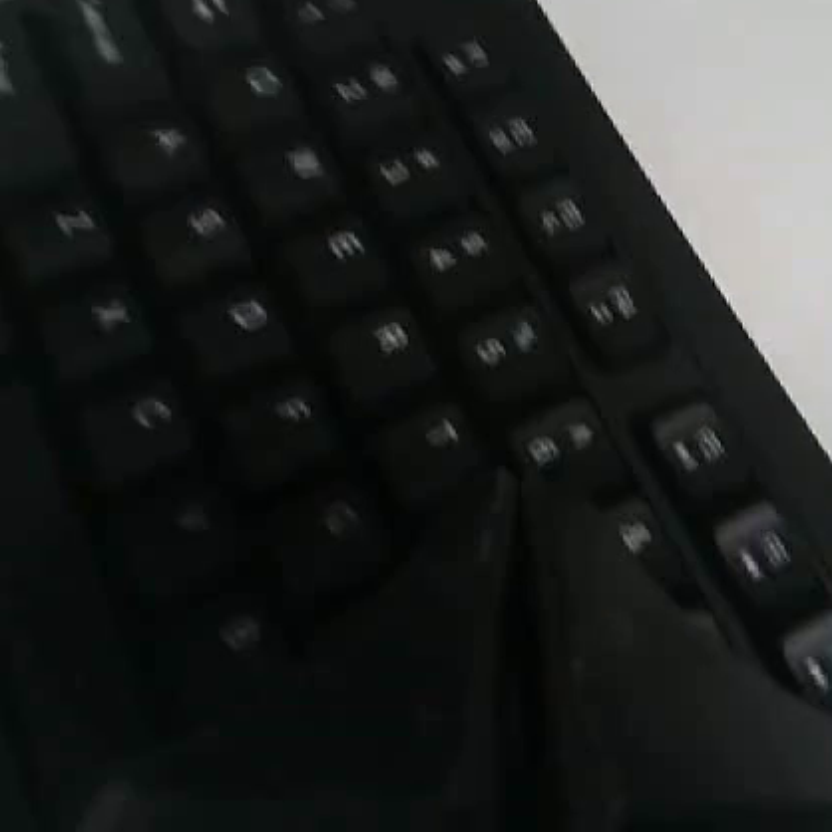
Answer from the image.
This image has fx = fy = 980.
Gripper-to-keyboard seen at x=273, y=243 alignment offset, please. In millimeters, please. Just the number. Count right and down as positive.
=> [-40, -27]
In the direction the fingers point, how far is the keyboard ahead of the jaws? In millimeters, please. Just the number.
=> 58
